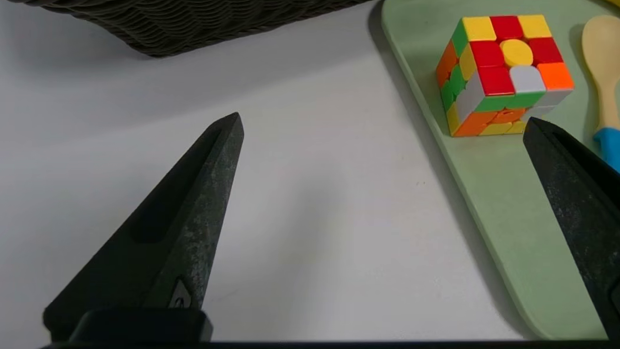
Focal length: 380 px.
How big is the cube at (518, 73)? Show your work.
Real span ≈ 8.0 cm
Edges: (437, 79), (567, 70)
Span in pixels = sqrt((567 - 437)^2 + (79 - 70)^2) = 130 px
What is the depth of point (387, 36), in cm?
27.5
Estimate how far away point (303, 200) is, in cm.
23.1
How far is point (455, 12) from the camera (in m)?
0.302
